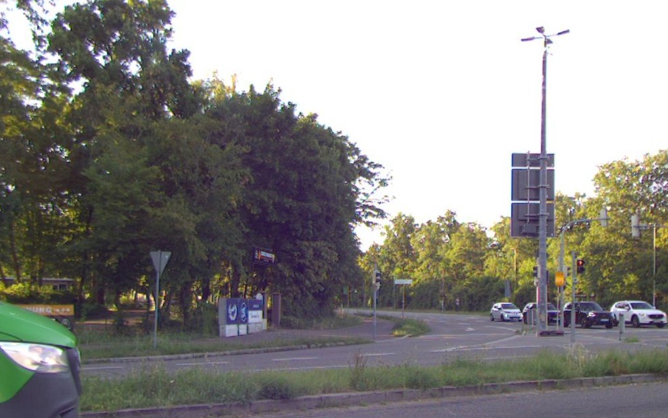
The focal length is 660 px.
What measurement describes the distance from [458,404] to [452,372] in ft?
4.51

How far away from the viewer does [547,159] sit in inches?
1339

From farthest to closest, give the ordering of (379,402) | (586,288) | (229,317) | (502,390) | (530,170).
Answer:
1. (586,288)
2. (530,170)
3. (229,317)
4. (502,390)
5. (379,402)

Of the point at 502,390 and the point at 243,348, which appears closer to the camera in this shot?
the point at 502,390

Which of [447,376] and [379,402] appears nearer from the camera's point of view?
[379,402]

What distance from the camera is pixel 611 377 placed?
11.2 meters

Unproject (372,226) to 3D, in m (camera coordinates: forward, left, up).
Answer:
(66.31, -3.85, -1.70)

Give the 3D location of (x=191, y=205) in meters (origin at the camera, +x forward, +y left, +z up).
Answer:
(27.20, 5.84, 0.11)

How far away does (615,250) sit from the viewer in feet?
251

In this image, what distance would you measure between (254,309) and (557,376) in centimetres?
2177

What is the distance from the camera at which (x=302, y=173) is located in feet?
129

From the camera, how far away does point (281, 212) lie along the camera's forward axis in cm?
3783

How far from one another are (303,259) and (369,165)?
3251cm

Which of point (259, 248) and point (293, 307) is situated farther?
point (293, 307)

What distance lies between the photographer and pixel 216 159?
31.0 meters

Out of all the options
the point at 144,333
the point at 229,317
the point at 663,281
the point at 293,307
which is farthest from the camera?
the point at 663,281

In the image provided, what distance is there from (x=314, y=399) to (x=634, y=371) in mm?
6614

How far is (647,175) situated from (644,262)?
10.9 m

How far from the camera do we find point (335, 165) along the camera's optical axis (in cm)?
4503

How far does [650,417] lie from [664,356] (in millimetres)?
4984

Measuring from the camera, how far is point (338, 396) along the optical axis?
8.54 meters

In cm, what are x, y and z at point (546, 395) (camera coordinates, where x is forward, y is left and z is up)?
(910, -302, -253)

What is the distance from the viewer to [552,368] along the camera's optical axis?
35.7 ft
